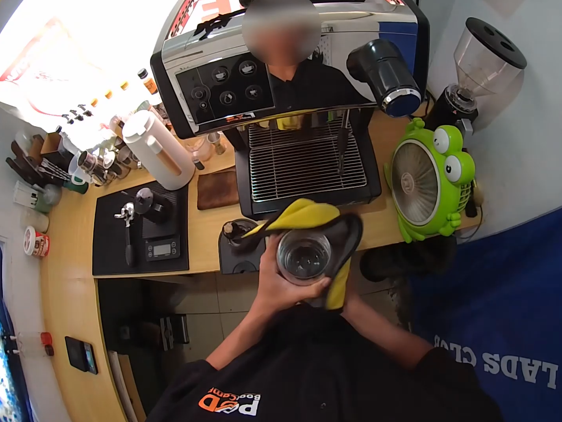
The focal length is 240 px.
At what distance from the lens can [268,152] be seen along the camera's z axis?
0.549m

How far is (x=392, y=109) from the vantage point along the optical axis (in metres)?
0.183

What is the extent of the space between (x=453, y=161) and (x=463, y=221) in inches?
14.51

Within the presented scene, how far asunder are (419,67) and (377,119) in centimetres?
53.6

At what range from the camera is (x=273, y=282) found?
0.348 m

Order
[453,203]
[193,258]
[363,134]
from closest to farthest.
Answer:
[453,203], [363,134], [193,258]

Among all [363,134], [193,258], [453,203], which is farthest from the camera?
[193,258]

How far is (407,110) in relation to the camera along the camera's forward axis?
180 mm

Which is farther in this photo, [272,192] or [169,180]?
[169,180]

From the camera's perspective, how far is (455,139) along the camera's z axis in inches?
13.28

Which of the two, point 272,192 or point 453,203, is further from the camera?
point 272,192

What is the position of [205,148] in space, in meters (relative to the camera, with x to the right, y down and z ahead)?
(-0.226, -0.183, 0.677)

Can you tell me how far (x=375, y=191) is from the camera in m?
0.487

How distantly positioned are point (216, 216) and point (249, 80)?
487mm

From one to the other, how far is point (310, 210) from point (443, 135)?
0.297m

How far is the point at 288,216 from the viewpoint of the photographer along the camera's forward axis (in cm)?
28.2

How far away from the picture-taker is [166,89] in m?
0.215

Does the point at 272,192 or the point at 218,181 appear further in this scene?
the point at 218,181

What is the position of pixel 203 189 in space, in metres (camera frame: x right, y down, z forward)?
(-0.226, -0.063, 0.681)

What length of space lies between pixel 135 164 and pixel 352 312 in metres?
0.809

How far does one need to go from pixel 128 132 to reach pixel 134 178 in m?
0.291

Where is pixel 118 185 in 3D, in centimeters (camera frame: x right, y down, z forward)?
(-60.0, -9.3, 74.0)

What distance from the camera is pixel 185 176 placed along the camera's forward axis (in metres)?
0.685
